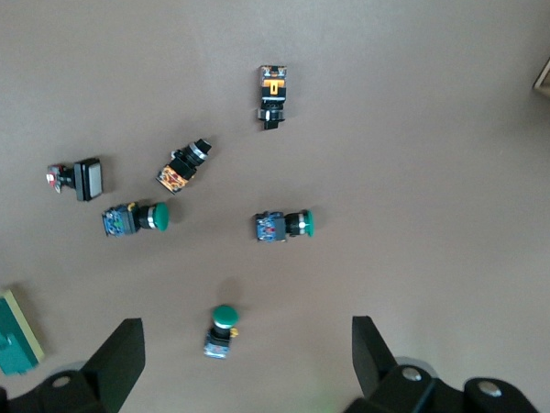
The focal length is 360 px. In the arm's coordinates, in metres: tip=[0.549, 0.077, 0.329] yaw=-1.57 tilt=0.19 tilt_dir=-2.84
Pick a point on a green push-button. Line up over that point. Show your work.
Green push-button: pixel (223, 329)
Spot straight below the gripper: (247, 167)
Offset right in the picture ~ -0.042 m
Offset up in the picture ~ -0.240 m
Picture right, in the arm's axes = (cos(yaw), sin(yaw)) = (cos(-1.57), sin(-1.57)) = (0.001, -1.000)
Picture up, in the arm's axes = (-sin(yaw), cos(yaw)) = (1.000, 0.001)
Move = offset right * picture right + offset up * picture up = -0.042 * (0.001, -1.000) + (-0.240) * (1.000, 0.001) = (-0.240, 0.042) m
Goal = tip + move = (0.549, 0.077) + (-0.240, 0.042) = (0.309, 0.119) m
Length of the move = sqrt((-0.240)**2 + 0.042**2) = 0.244 m
Lined up to begin with (within 0.02 m)? 0.244 >= 0.02, so no
